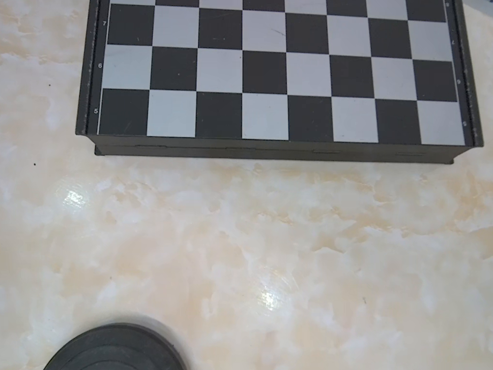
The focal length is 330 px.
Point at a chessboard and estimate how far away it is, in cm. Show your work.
Location: (249, 57)
Opposite edges: (86, 49), (471, 75)
Apparent size = √((471 - 86)² + (75 - 49)²) = 386 px
Physical size ≈ 31.6 cm
Distance = focal length · physical size / apparent size = 330 · 31.6 / 386 = 27.0 cm
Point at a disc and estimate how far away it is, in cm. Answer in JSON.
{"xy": [120, 359], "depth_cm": 23.7}
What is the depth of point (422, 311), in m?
0.279
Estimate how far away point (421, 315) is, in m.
0.278
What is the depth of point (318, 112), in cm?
26.0
